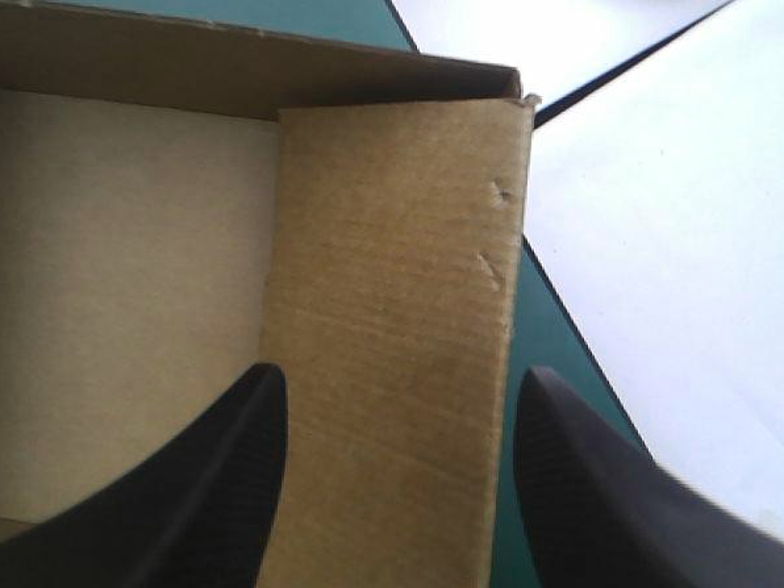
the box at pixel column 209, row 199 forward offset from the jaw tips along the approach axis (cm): 16.3
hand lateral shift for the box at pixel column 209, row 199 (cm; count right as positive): -8.1
